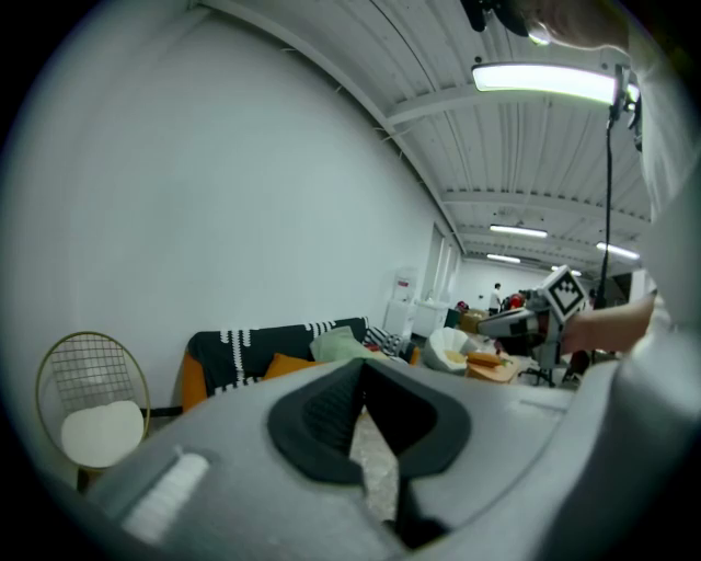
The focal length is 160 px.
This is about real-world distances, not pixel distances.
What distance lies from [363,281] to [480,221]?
3.754 m

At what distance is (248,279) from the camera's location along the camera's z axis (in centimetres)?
91.0

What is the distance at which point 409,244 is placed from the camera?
237.9cm

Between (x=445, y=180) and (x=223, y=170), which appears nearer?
(x=223, y=170)

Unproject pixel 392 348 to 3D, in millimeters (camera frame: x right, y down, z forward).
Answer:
(353, 685, 1532)

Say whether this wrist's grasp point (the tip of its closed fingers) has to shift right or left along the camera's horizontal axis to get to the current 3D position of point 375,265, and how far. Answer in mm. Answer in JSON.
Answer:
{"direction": "right", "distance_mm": 199}

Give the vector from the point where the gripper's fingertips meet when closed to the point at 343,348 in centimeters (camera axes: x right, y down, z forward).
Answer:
(-10.6, 46.6, 106.3)

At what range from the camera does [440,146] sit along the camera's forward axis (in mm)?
1601

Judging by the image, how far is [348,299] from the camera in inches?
63.63

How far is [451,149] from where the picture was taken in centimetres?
159.4

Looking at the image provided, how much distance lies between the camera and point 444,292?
504.3 centimetres

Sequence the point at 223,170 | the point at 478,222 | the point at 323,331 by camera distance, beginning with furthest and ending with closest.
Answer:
the point at 478,222 > the point at 323,331 > the point at 223,170

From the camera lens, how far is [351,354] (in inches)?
44.81

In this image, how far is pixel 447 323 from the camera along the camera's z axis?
359.8cm

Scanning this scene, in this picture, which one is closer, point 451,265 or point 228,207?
point 228,207

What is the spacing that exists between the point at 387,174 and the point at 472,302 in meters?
6.658

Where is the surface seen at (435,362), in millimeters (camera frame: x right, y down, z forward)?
(1067, 1127, 1987)

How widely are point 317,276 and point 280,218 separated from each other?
20.26 inches

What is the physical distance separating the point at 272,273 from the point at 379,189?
138.6 cm

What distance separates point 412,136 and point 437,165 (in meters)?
0.674

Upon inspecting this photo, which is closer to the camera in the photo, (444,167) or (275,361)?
(275,361)

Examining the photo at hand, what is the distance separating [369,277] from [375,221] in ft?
1.985

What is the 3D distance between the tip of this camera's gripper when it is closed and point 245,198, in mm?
1077

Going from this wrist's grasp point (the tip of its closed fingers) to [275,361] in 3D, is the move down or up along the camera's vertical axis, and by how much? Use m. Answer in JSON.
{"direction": "down", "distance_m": 0.467}

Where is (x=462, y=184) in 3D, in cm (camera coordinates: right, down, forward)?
(175.5, -156.9, 224.8)

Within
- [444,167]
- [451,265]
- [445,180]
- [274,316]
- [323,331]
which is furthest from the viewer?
[451,265]

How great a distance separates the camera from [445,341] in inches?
93.66
